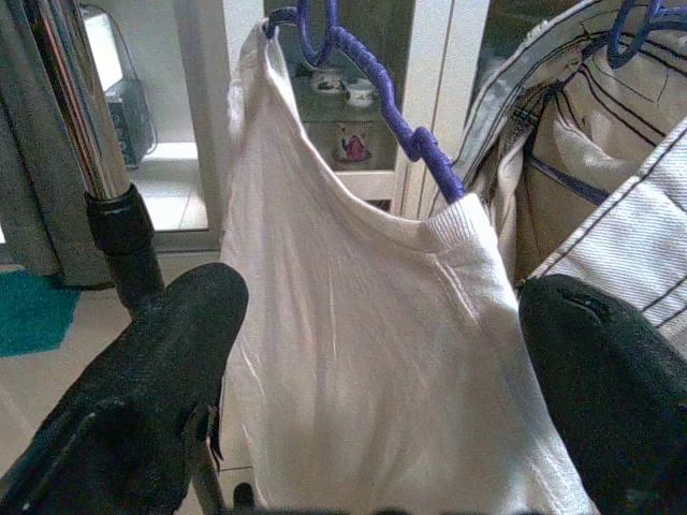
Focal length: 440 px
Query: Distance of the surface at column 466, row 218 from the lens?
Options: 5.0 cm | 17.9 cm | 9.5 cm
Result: 9.5 cm
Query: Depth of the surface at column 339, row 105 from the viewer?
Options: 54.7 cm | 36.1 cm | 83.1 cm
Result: 83.1 cm
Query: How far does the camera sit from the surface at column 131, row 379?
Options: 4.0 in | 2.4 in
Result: 2.4 in
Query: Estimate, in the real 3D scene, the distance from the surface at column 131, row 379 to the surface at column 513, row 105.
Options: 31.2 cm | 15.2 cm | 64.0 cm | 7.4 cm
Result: 31.2 cm
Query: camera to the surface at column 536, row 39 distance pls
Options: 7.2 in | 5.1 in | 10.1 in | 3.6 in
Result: 10.1 in
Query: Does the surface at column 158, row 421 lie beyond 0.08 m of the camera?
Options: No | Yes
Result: No
